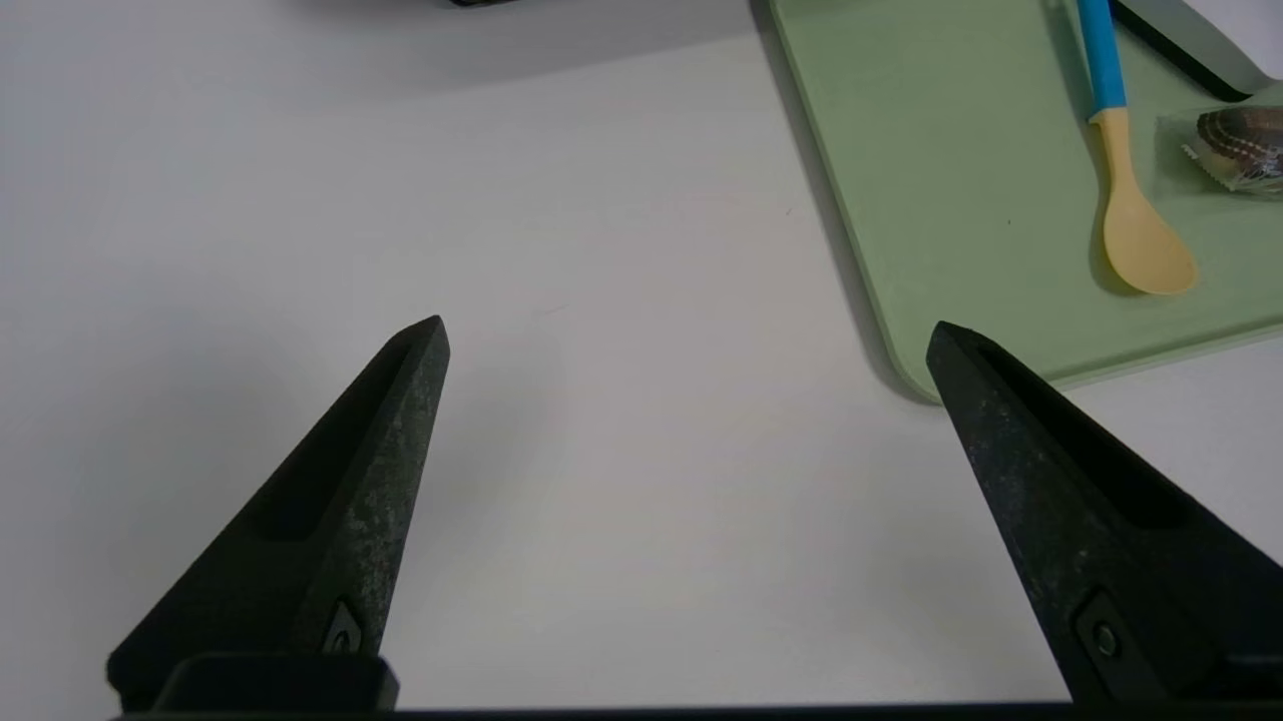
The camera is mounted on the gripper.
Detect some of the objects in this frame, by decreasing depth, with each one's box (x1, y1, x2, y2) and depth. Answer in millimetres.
- green tray: [774, 0, 1283, 400]; 333 mm
- wooden spoon: [1078, 0, 1198, 294]; 320 mm
- black object: [108, 318, 1283, 721]; 71 mm

